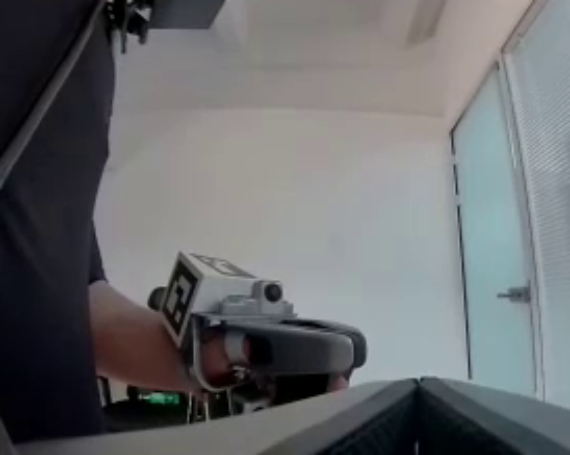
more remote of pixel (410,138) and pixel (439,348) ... Pixel (410,138)
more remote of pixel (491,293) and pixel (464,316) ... Pixel (464,316)
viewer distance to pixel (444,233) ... 195 centimeters
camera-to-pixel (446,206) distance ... 199 centimeters
